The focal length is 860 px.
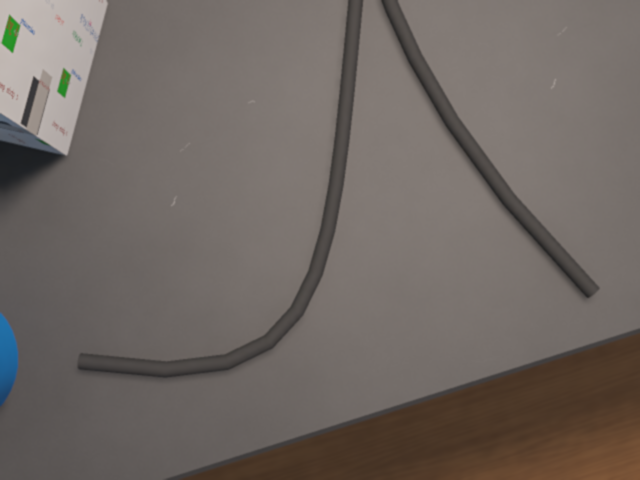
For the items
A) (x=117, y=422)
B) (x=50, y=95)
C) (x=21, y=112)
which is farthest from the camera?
(x=117, y=422)

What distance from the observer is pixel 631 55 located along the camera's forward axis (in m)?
0.34

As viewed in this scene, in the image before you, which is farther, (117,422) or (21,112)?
(117,422)

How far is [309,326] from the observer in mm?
327

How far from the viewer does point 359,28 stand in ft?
1.09

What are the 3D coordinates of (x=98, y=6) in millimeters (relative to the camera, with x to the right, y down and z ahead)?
(-85, -90, 329)

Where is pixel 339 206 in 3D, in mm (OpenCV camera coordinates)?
(7, -13, 328)

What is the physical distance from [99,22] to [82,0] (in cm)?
2.4

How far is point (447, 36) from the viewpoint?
1.108 feet

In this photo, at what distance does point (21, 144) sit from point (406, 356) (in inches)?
6.67

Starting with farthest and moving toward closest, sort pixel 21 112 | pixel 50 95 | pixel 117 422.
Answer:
1. pixel 117 422
2. pixel 50 95
3. pixel 21 112

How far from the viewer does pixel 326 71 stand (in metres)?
0.34

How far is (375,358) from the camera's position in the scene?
0.33 m

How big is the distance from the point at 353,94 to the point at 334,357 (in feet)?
0.33

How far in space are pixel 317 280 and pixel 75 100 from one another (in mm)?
115

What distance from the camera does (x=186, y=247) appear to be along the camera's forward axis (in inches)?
13.00

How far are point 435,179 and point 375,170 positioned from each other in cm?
2.4

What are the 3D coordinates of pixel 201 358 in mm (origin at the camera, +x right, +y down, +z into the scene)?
(-45, 45, 322)

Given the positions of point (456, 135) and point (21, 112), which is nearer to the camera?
point (21, 112)

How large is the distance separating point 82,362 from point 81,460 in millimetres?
37

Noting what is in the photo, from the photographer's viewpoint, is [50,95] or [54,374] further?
[54,374]

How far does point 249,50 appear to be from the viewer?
0.34m

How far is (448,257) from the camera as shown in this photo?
330mm
